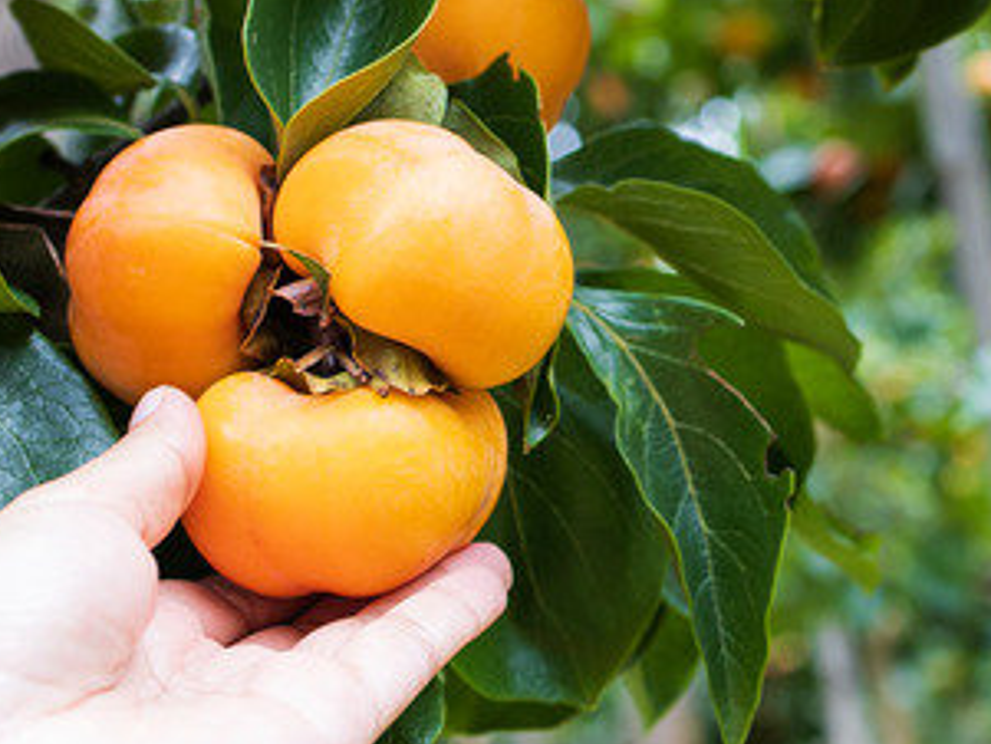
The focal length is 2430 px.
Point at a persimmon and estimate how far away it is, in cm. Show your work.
Position in the image: (340, 485)
Endpoints: (189, 505), (505, 469)
Size in pixels = √((505 - 189)² + (505 - 469)²) = 318 px
True size ≈ 7.1 cm
Depth = focal length × true size / size in pixels = 2430 × 7.1 / 318 = 54.3 cm
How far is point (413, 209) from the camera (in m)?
0.543
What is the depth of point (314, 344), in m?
0.571
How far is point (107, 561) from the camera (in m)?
0.507
